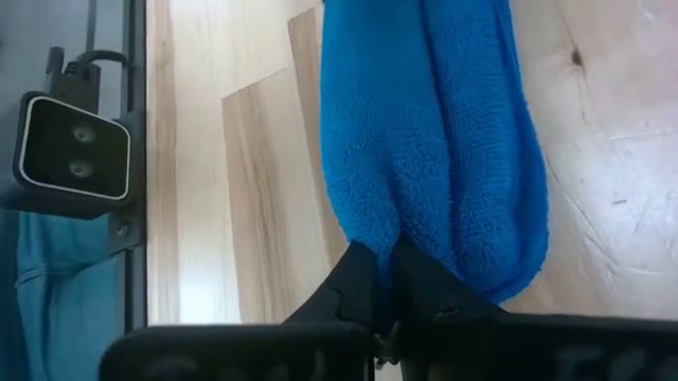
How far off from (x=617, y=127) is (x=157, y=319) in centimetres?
18.9

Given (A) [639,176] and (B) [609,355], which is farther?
(A) [639,176]

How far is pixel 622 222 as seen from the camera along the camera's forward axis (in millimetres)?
95

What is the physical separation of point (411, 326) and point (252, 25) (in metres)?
0.16

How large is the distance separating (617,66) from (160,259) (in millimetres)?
193

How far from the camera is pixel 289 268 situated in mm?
133

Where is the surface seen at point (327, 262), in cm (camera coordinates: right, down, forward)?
(-0.5, 2.6, 12.8)

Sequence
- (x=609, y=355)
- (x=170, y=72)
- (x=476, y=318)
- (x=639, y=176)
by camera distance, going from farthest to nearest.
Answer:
(x=170, y=72) > (x=639, y=176) > (x=476, y=318) > (x=609, y=355)

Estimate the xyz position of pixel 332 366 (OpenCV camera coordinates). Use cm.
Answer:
(-0.1, 1.8, 3.6)

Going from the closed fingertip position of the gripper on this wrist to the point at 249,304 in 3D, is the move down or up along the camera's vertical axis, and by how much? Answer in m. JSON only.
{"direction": "down", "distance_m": 0.026}

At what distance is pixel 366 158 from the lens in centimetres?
10.8

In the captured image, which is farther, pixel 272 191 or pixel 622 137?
pixel 272 191

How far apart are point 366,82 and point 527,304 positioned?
8.4 cm

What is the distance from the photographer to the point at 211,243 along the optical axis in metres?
0.15

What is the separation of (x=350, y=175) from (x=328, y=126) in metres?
0.02

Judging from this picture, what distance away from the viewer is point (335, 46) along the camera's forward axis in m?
0.12

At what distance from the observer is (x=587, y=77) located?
107mm

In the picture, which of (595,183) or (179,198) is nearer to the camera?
(595,183)

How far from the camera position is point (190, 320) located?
14.7 centimetres

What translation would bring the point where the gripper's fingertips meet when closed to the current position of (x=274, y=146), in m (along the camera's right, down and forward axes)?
(-0.039, -0.038, 0.040)

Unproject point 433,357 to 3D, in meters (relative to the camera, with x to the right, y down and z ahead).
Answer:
(0.017, 0.031, 0.065)

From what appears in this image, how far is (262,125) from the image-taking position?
0.507 feet

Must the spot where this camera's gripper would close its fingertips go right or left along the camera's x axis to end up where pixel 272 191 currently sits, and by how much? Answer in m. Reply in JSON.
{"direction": "left", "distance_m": 0.039}

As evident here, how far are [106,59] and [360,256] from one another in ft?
0.68

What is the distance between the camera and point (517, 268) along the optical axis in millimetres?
98

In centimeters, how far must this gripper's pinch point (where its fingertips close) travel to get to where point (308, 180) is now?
4.4

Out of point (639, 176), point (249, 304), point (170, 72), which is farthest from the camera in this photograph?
point (170, 72)
